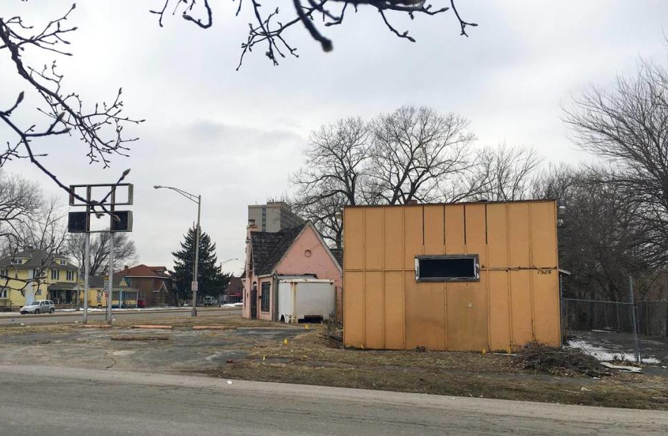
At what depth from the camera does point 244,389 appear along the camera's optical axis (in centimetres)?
1015

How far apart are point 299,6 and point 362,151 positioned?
47.7 m

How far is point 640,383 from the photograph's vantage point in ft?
38.5

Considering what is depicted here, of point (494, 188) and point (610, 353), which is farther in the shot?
point (494, 188)

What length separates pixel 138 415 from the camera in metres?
7.89

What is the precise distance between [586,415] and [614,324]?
26.5m

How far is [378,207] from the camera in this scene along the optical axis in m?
17.1

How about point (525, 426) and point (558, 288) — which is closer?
point (525, 426)

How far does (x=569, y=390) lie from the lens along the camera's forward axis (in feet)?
35.0

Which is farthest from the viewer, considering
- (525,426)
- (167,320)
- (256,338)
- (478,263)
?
(167,320)

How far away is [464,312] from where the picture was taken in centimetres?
1637

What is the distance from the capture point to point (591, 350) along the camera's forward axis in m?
18.0

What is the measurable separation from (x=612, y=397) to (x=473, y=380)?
8.37 ft

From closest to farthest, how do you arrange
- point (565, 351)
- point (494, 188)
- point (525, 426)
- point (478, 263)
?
point (525, 426) → point (565, 351) → point (478, 263) → point (494, 188)

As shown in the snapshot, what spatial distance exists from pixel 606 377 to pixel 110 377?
1054 cm

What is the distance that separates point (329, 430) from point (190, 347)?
417 inches

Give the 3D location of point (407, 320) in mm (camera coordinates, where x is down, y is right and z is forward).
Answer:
(2988, 2156, 16607)

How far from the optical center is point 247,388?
10.3 metres

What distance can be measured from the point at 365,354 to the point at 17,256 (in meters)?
11.8

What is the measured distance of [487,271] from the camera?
16407mm

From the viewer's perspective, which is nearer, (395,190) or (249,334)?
(249,334)

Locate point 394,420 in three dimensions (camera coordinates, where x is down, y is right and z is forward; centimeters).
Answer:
(281, 84, 789)

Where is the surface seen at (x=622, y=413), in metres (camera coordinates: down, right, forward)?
(3.02, 4.45, 8.76)
